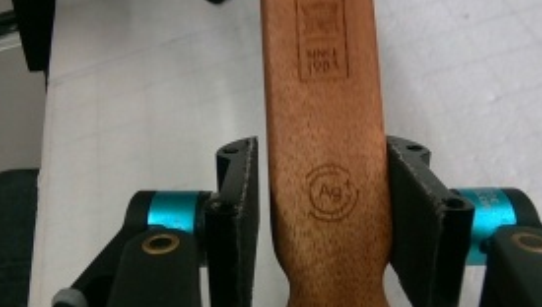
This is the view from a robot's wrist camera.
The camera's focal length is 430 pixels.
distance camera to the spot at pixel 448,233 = 7cm
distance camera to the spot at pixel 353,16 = 9cm
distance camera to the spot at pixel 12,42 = 133cm
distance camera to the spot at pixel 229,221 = 7cm
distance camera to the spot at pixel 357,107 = 9cm
